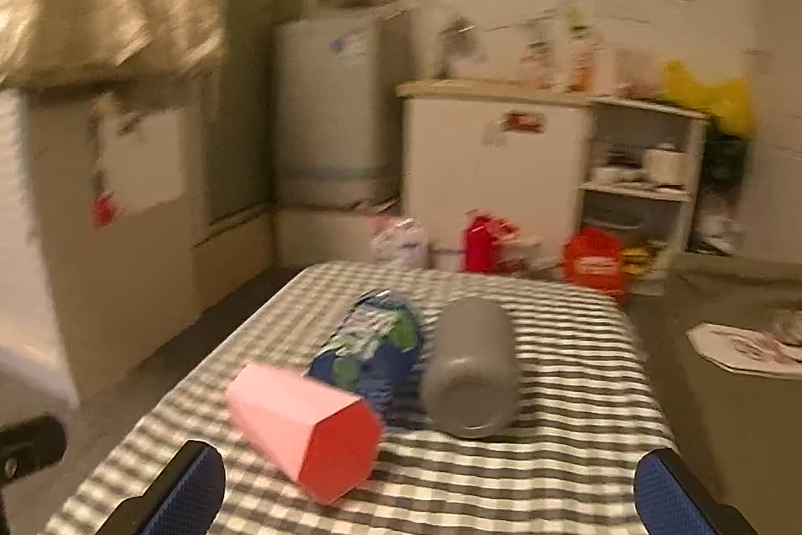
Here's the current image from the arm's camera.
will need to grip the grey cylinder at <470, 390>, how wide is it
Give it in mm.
61 mm

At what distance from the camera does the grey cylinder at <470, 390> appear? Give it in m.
0.318 m

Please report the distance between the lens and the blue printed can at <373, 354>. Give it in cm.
31.7 cm

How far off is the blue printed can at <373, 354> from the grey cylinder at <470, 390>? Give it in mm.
68 mm

